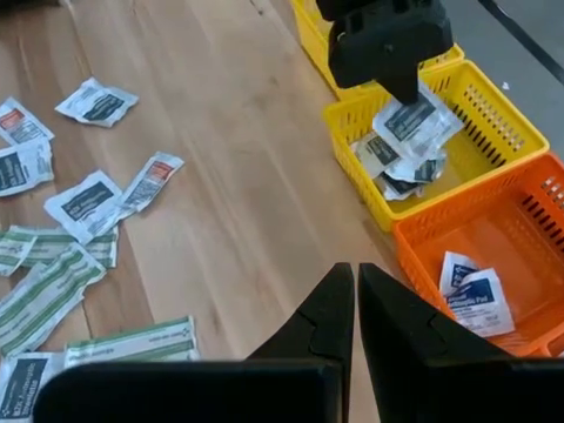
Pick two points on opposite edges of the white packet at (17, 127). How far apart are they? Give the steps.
Real size ≈ 3.4 cm
Endpoints: (5, 141), (30, 113)
Size in pixels = √((30 - 5)² + (141 - 113)²) = 38 px
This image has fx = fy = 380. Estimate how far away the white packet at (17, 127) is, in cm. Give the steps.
Depth = focal length × real size / size in pixels = 380 × 3.4 / 38 = 34.0 cm
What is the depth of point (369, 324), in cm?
8.7
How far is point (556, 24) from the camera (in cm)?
190.7
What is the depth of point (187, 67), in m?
0.40
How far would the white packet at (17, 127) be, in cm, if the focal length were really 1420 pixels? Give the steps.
Depth = focal length × real size / size in pixels = 1420 × 3.4 / 38 = 127.1 cm
